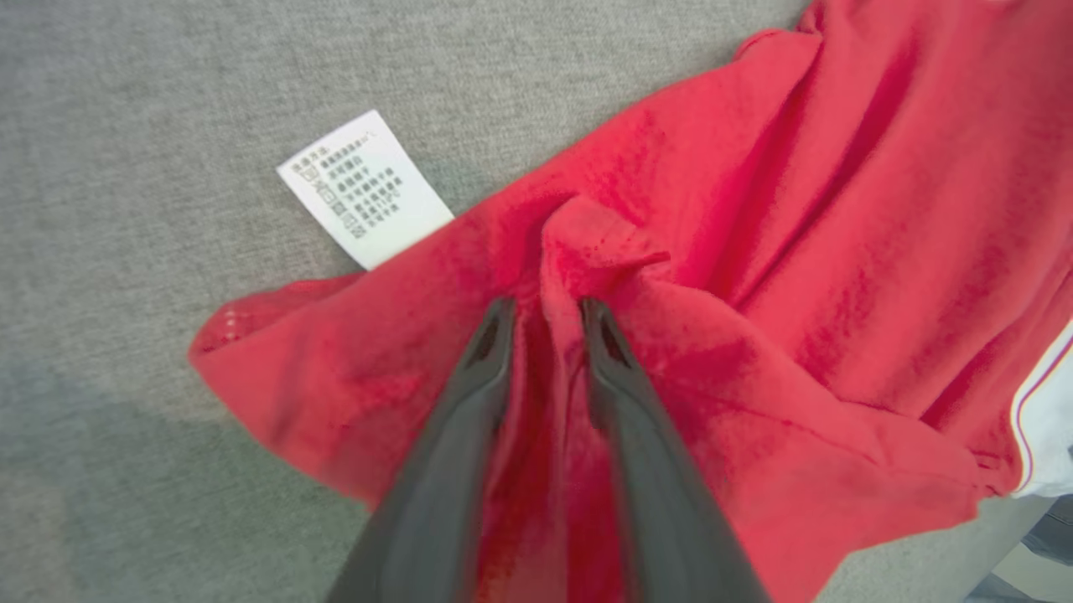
[request] Of two statements, 'the garment seen at <806, 214> is left of the centre' and 'the garment seen at <806, 214> is right of the centre', which is false, the first or the second?
[reply] the first
[request] Does the garment seen at <806, 214> come after or before the image centre in a right-to-left scan?
[reply] before
